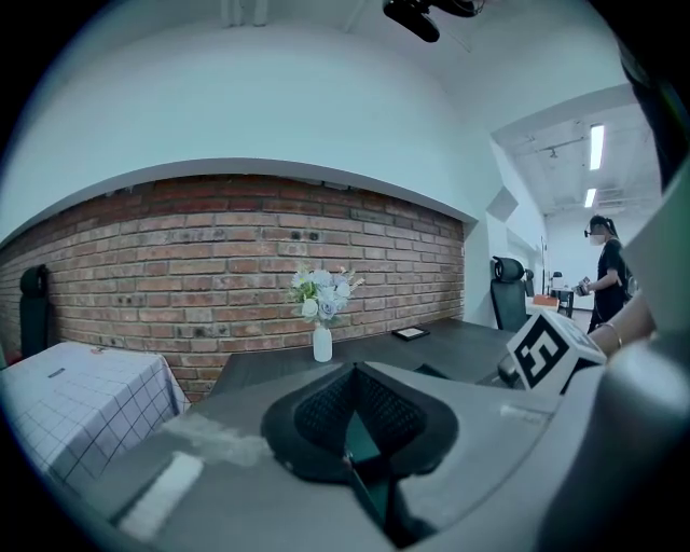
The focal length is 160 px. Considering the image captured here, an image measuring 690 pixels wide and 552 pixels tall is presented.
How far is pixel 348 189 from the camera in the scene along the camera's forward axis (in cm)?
67.3

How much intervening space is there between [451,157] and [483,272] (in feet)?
2.479

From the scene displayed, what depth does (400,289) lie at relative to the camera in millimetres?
789

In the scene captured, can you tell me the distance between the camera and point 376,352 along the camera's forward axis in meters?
0.560

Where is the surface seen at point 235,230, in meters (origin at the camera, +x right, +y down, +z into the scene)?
(-0.407, -0.171, 0.508)

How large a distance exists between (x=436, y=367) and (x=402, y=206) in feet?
2.449

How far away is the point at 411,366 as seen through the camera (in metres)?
0.450

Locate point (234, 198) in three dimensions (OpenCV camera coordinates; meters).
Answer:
(-0.423, -0.293, 0.498)

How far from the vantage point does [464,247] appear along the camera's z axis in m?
1.022

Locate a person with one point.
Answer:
[607,270]

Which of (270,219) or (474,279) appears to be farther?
(474,279)

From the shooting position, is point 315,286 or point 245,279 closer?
point 315,286

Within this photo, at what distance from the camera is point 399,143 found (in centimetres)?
60.8

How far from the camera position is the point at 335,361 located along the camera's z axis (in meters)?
0.498

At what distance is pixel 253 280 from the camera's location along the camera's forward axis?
1.766 ft

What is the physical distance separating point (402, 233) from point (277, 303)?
667 mm

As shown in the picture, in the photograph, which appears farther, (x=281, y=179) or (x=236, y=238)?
(x=281, y=179)

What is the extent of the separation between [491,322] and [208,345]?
4.862 feet
